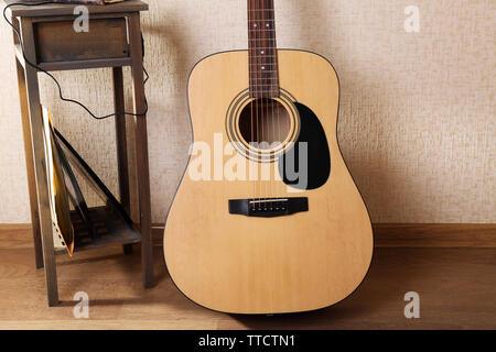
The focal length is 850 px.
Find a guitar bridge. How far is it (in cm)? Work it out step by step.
Pixel: (268, 207)
Opposite edges: (229, 208), (308, 206)
Apparent size = √((308 - 229)² + (208 - 206)²) = 79 px
Actual size ≈ 14.9 cm
Distance = focal length × actual size / apparent size = 850 × 14.9 / 79 = 160.3 cm
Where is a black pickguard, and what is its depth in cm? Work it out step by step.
Pixel: (313, 153)
Opposite edges: (304, 188), (311, 110)
Apparent size = √((311 - 304)² + (188 - 110)²) = 78 px
Actual size ≈ 15.0 cm
Distance = focal length × actual size / apparent size = 850 × 15.0 / 78 = 163.5 cm
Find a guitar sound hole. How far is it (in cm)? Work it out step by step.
Pixel: (265, 123)
Opposite edges: (241, 112), (288, 134)
Apparent size = √((288 - 241)² + (134 - 112)²) = 52 px
Actual size ≈ 10.1 cm
Distance = focal length × actual size / apparent size = 850 × 10.1 / 52 = 165.1 cm
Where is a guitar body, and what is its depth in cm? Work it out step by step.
Pixel: (279, 241)
Opposite edges: (268, 311), (279, 50)
Apparent size = √((279 - 268)² + (311 - 50)²) = 261 px
Actual size ≈ 50.1 cm
Distance = focal length × actual size / apparent size = 850 × 50.1 / 261 = 163.2 cm
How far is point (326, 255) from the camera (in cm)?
162.2
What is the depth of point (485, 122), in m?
1.903
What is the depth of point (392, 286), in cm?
178.8
